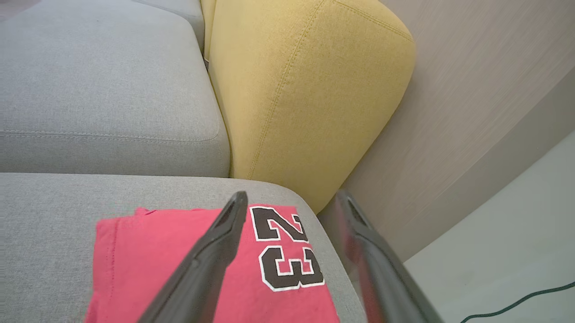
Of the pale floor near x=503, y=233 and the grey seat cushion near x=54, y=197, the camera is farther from the pale floor.
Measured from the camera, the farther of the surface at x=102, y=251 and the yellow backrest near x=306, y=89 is the yellow backrest near x=306, y=89.
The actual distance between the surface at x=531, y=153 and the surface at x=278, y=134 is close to 42.7 cm.
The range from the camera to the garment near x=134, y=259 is 18.7 cm.
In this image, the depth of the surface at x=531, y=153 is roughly 33.9 cm.
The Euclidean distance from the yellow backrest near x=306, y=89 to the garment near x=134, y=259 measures 33.6 cm.
